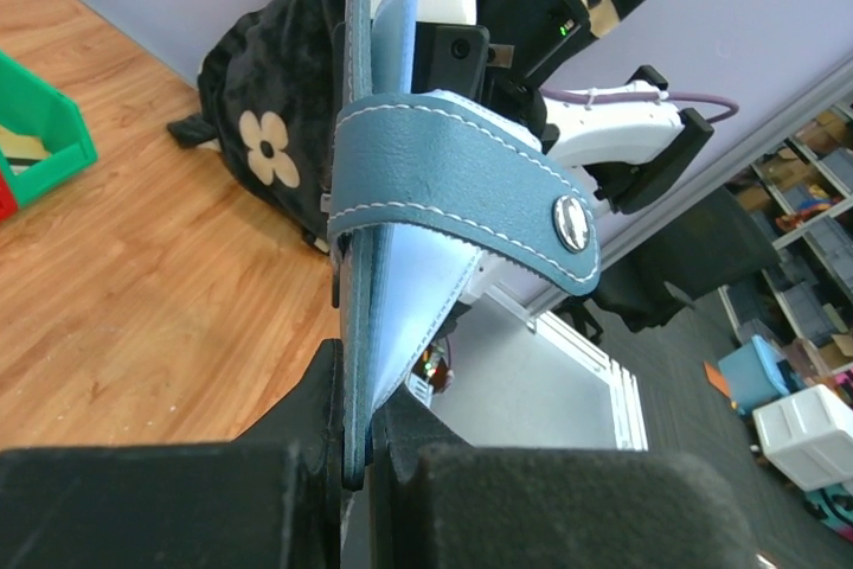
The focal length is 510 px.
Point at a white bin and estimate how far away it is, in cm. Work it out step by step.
Location: (806, 426)
Endpoints: (798, 393), (824, 487)
Size in pixels = sqrt((824 - 798)**2 + (487 - 393)**2) = 98 px
Physical size ~ 57.6 cm
Distance = focal length * physical size / size in pixels = 510 * 57.6 / 98 = 299.8 cm
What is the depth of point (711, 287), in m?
2.235
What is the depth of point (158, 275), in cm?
57.8
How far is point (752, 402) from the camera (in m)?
3.505
